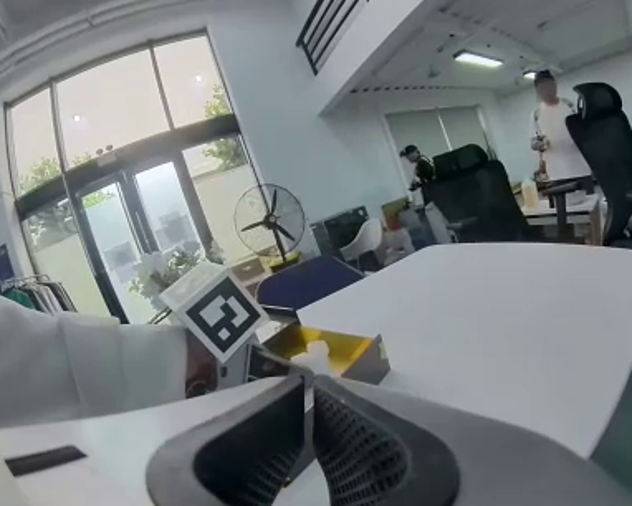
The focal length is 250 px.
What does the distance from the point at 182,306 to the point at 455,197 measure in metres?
1.453

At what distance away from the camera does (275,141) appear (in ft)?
10.780

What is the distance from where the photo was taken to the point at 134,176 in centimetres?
289.3

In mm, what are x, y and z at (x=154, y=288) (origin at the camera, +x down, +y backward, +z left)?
(61, -386, 279)

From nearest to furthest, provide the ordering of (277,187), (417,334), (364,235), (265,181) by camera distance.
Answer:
(417,334)
(364,235)
(277,187)
(265,181)

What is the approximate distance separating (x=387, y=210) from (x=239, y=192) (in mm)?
2284

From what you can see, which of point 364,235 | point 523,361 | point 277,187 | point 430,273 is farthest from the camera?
point 277,187

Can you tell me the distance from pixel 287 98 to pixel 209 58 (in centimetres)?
146.6

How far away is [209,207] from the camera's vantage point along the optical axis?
3.290 metres

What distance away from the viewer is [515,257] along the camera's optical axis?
0.454m

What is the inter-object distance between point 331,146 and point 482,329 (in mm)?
3656

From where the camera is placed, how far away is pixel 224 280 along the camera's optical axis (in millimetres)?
226

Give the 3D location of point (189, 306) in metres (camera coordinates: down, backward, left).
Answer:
(0.047, -0.203, 0.111)

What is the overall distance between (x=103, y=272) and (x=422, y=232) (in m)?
4.490

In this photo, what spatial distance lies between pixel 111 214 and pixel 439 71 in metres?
4.887

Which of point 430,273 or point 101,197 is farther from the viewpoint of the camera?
point 101,197

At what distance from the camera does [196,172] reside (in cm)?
320.9

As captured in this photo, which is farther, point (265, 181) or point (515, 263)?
point (265, 181)

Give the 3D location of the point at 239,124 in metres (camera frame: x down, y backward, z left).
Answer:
(-1.854, -3.302, 1.105)

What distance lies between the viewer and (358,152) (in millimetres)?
3698

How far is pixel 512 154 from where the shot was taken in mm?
4738

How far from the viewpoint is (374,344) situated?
291 mm

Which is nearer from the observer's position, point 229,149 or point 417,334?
point 417,334
